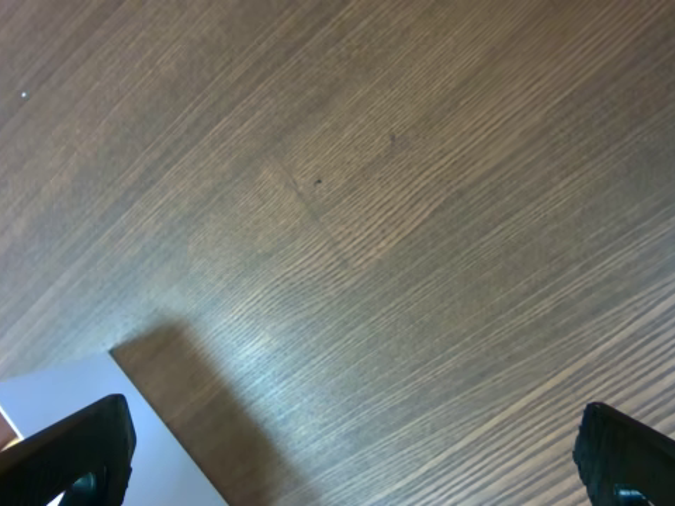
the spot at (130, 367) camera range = 35.5 cm
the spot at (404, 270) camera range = 29.0 cm
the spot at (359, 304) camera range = 29.9 cm
